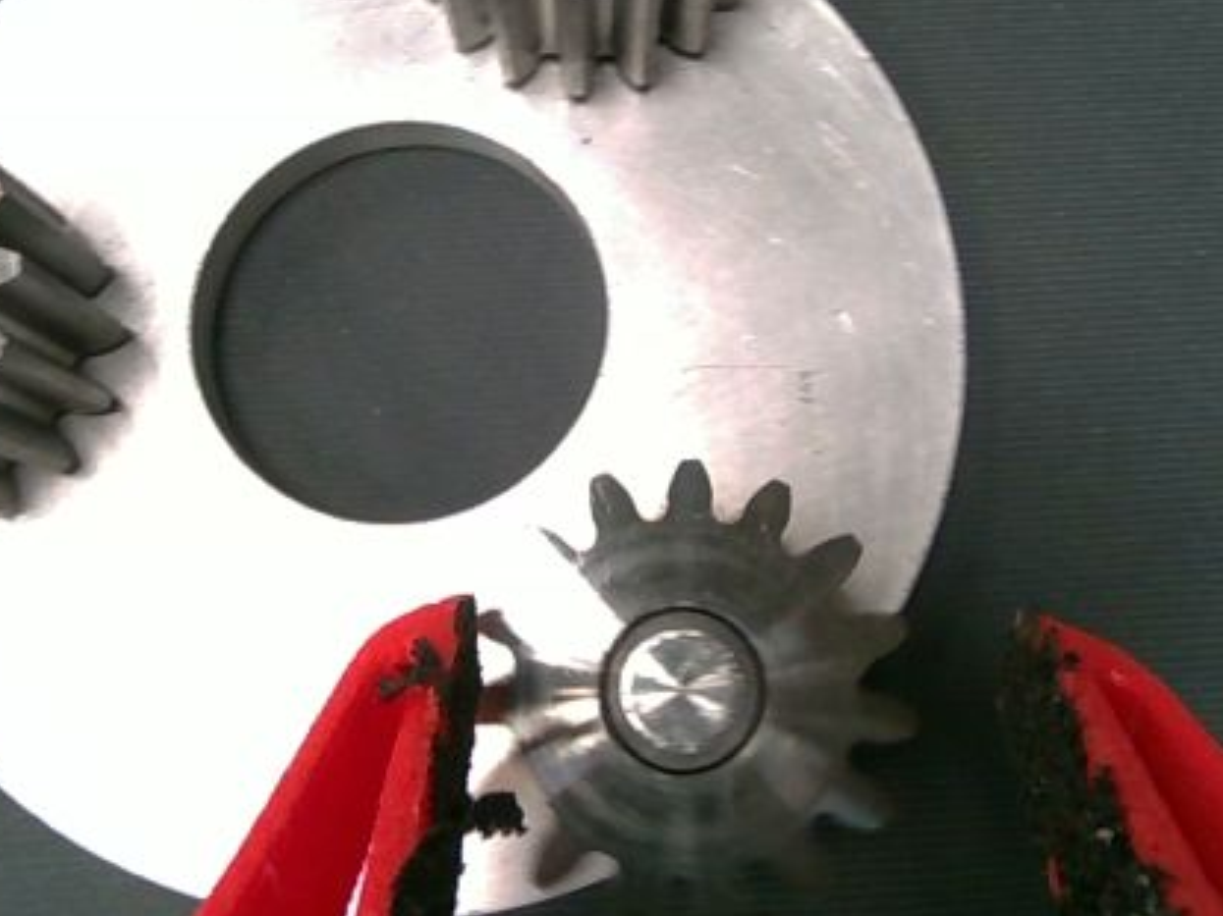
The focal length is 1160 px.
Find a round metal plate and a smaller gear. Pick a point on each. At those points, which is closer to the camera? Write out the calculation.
Round metal plate: pixel (128, 649), depth ≈ 13.1 cm
Smaller gear: pixel (691, 731), depth ≈ 9.4 cm
Compare the depths: 9.4 < 13.1
Closer: smaller gear
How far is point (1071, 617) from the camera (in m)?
0.14
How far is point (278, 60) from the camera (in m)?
0.15
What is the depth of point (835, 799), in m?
0.10
